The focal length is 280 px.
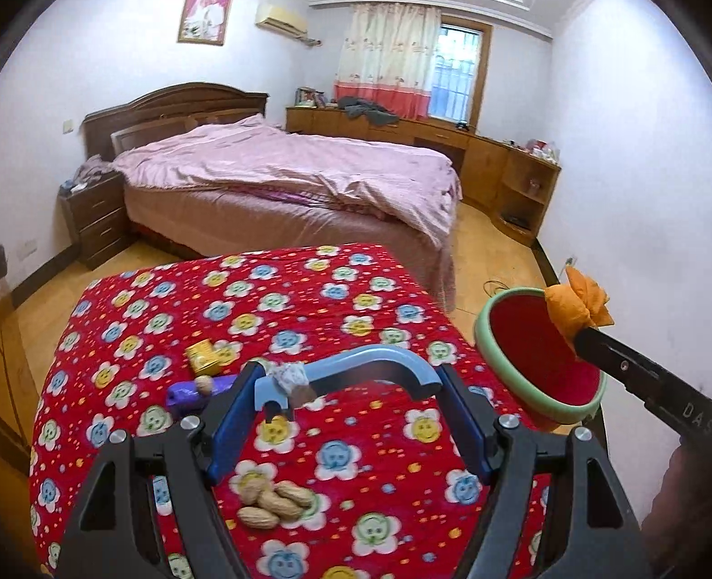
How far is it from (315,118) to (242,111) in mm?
1022

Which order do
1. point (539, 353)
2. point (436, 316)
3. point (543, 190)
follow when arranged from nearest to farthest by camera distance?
1. point (436, 316)
2. point (539, 353)
3. point (543, 190)

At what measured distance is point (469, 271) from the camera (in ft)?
5.420

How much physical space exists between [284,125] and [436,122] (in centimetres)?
190.2

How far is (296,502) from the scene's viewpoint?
16.0 centimetres

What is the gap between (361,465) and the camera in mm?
199

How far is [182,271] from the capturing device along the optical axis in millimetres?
381

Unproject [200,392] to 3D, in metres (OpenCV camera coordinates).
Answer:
(-0.134, 0.089, 0.203)

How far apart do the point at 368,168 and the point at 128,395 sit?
1.286 meters

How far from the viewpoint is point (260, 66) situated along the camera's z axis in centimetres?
221.1

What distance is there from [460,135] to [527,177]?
88.9cm

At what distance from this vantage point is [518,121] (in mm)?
2395

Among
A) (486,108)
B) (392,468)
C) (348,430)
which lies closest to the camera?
(392,468)

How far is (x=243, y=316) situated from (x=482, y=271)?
1662 millimetres

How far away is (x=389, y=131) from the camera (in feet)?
9.113

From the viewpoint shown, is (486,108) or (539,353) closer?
(539,353)

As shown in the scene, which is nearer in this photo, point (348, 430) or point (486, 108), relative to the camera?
point (348, 430)

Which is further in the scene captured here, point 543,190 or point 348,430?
point 543,190

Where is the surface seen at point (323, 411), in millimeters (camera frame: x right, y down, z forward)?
(-30, 112, 238)

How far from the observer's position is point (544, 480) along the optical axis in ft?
0.578

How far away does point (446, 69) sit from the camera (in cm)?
252.9

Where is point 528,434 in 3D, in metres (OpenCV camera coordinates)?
(0.051, 0.043, 0.063)

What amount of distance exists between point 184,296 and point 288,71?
3.671 metres
